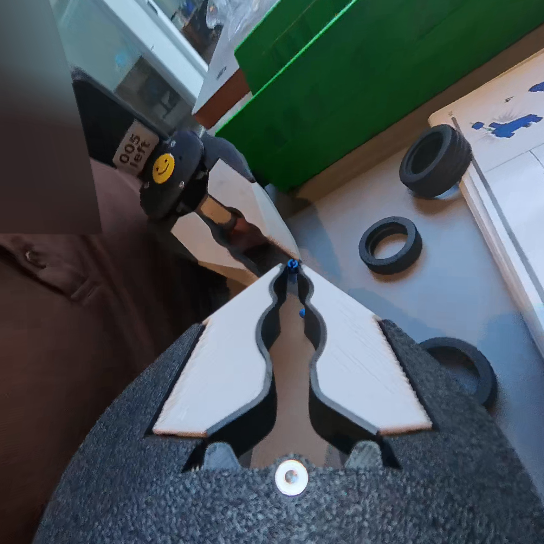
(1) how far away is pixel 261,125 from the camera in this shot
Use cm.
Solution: 28.0 centimetres
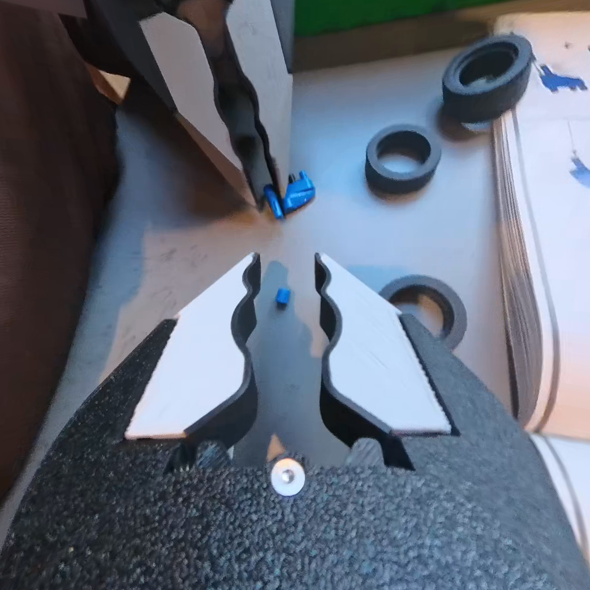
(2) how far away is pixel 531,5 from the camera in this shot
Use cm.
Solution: 20.8 centimetres
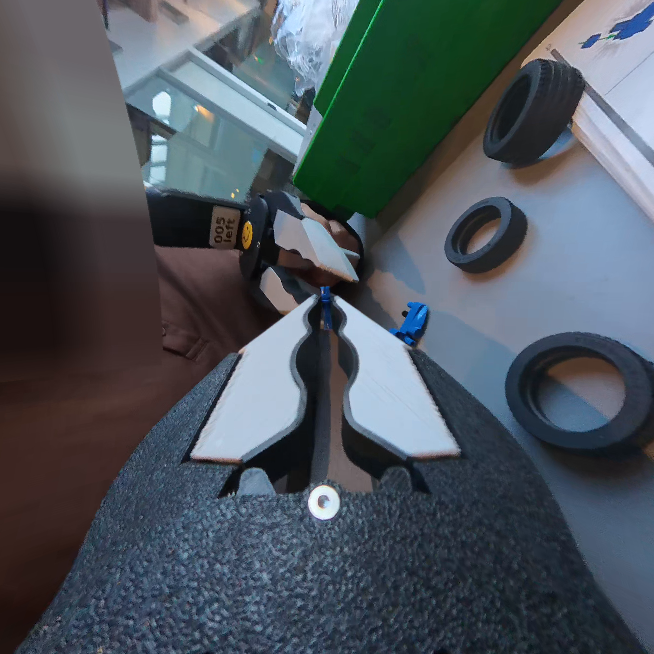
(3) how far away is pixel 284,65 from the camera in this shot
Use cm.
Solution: 453.2 centimetres
